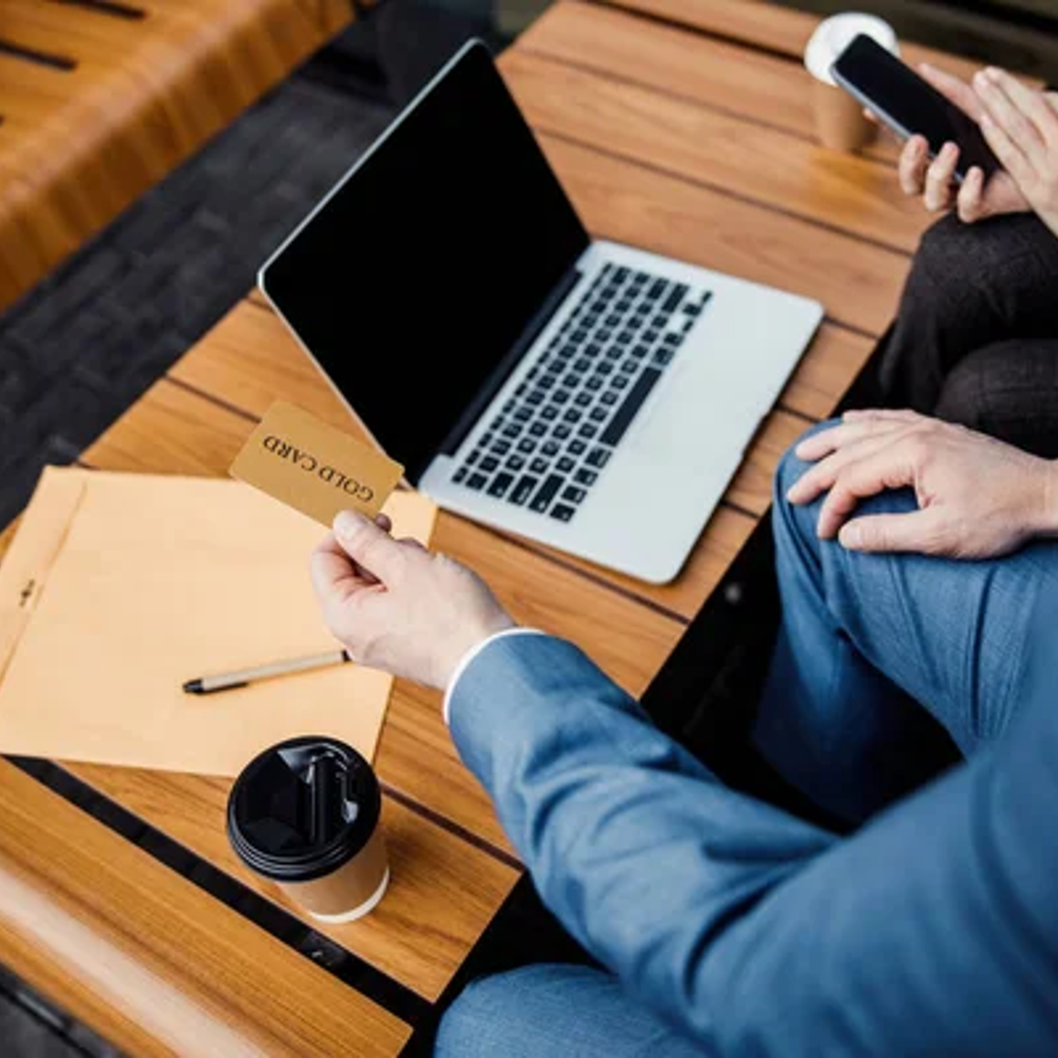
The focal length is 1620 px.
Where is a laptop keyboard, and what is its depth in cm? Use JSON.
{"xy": [583, 392], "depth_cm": 106.9}
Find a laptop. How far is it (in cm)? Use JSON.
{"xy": [530, 339], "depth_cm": 110.0}
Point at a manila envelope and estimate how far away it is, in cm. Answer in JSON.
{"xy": [154, 628], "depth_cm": 99.4}
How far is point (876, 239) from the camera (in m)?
1.159
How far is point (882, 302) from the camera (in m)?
1.125
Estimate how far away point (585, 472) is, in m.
1.034
